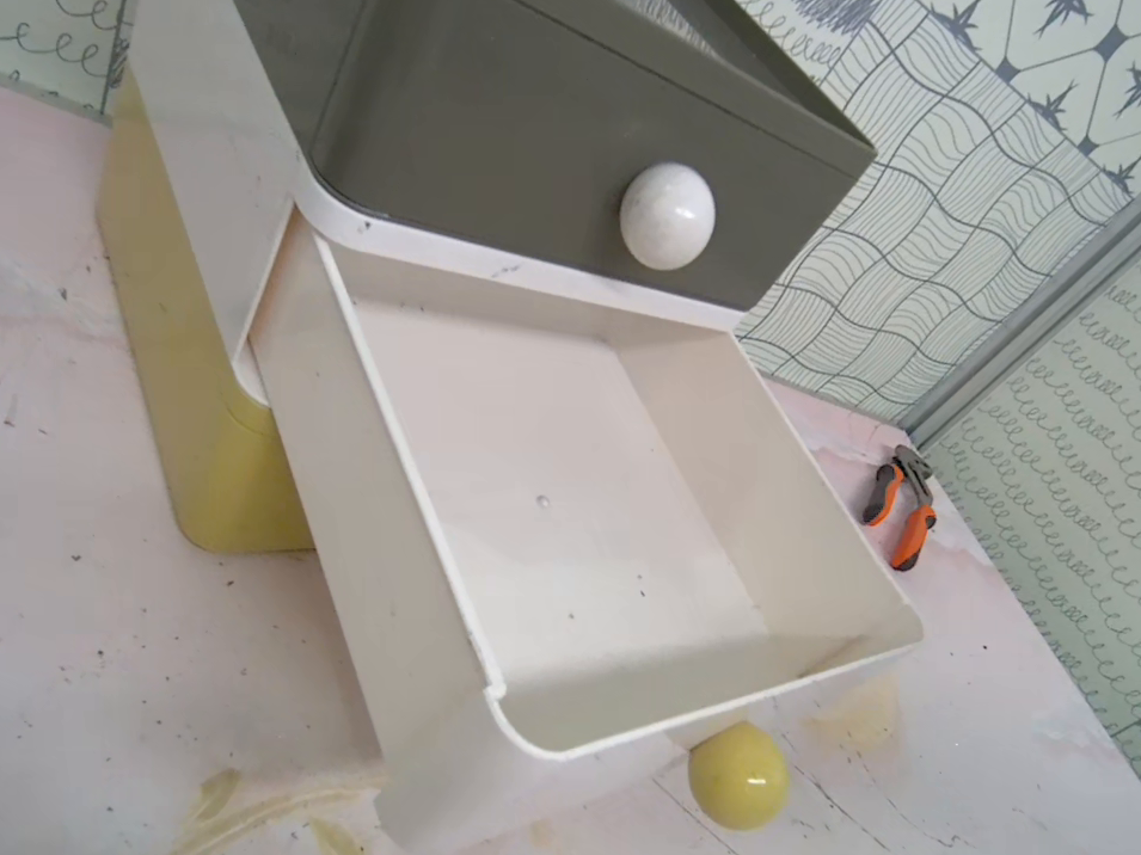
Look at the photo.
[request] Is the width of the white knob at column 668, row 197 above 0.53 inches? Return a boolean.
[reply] True
